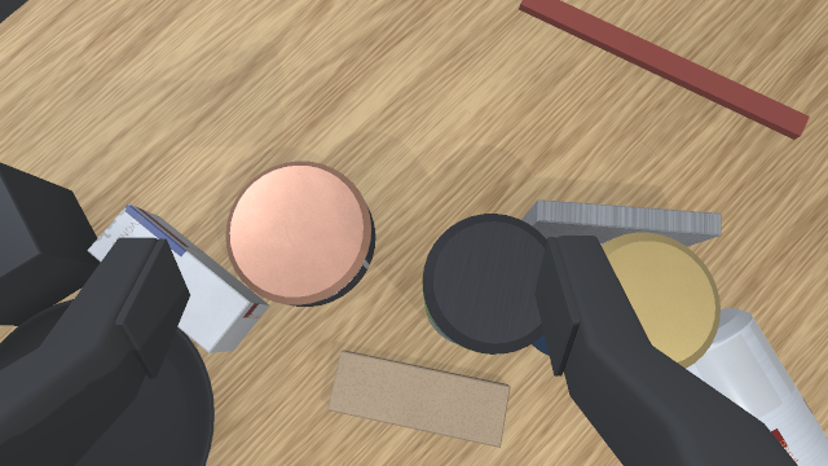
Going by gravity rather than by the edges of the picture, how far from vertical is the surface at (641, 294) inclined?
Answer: 90 degrees
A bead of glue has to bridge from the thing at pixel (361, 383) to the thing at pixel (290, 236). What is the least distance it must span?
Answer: 30 millimetres
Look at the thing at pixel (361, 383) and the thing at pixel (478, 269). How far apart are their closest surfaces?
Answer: 17 millimetres
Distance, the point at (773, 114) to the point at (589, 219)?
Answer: 161 millimetres
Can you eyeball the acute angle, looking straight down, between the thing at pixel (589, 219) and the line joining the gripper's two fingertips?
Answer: 5 degrees
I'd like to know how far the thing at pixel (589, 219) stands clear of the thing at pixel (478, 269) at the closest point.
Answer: 26 millimetres
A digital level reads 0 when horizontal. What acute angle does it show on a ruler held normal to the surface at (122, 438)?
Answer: 90 degrees
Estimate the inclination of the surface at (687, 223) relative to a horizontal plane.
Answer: 0 degrees
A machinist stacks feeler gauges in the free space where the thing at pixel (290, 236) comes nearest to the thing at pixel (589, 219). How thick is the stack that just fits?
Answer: 92 millimetres
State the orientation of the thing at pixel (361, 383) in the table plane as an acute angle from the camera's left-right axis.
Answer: 11 degrees
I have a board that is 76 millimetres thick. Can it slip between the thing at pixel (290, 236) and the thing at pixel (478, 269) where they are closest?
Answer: nope
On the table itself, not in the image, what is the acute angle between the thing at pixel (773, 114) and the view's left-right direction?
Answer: 29 degrees
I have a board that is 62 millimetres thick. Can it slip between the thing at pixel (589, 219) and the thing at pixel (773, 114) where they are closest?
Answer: yep
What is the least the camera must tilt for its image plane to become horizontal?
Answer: 11 degrees
